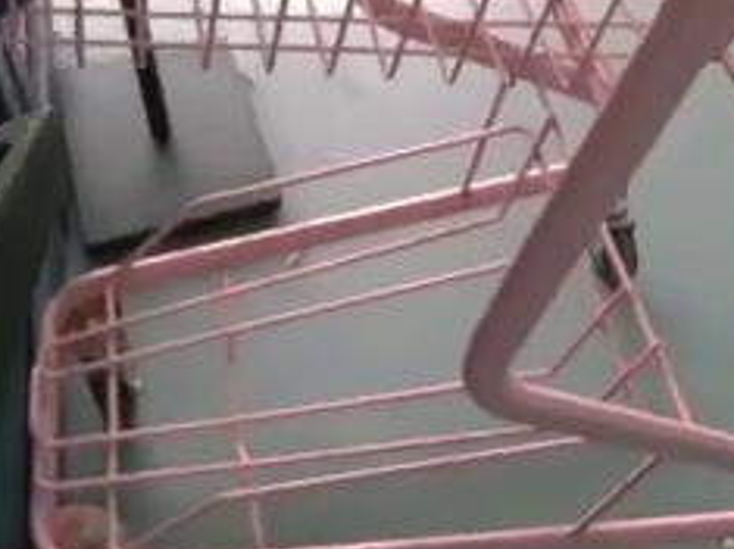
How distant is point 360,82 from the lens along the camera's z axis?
4.164 feet

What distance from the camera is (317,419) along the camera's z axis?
99.1 cm

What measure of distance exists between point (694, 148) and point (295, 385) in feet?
1.86

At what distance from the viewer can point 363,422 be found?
990 mm

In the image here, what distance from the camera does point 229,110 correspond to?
119.1 centimetres

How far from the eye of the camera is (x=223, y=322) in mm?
1031

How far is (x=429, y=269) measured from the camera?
3.557 ft

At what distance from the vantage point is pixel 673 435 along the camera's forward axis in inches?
25.01

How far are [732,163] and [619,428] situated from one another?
0.69 m

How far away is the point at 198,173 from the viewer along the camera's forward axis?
113.8 cm

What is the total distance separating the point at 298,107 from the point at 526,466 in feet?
1.71

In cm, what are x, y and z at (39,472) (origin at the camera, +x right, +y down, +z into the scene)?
(-25.0, 15.0, 79.9)

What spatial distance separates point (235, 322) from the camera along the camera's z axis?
103.6 centimetres

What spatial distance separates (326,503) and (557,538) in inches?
9.18

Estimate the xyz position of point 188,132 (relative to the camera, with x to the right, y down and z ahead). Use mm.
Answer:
(-205, -164, 1170)

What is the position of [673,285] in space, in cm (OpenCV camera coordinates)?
(32.6, 1.1, 109.9)

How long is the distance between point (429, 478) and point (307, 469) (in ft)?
0.36

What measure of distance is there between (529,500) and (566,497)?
34mm
